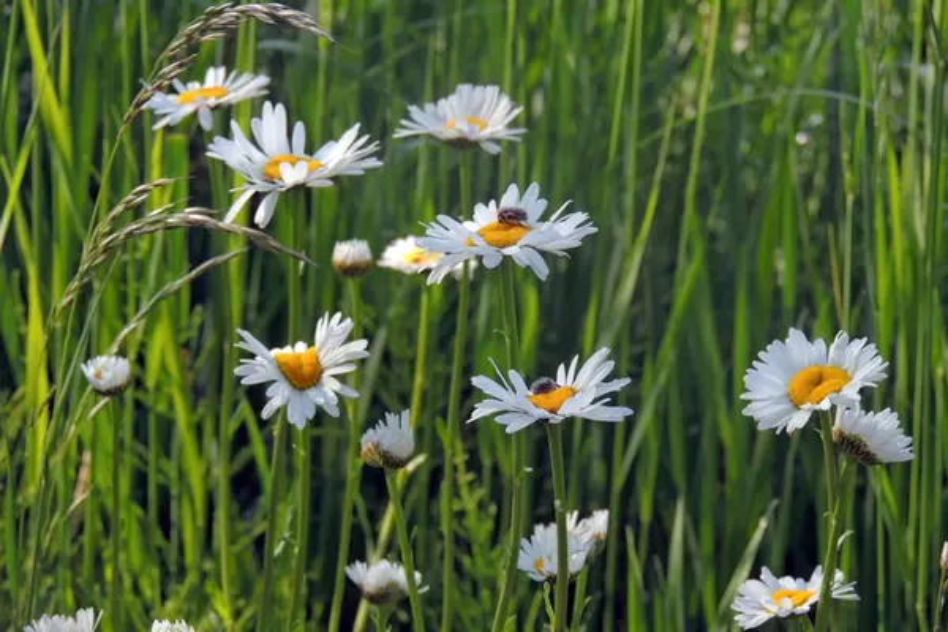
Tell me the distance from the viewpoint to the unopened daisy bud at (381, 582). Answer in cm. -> Estimated at 62.4 cm.
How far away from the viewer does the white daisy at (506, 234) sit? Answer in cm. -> Approximately 57.5 cm.
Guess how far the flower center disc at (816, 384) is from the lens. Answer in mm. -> 557 mm, roughly.
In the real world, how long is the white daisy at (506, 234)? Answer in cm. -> I'd guess 4.7 cm.
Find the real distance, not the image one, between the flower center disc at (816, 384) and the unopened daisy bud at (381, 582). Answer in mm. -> Roughly 152 mm in a straight line.
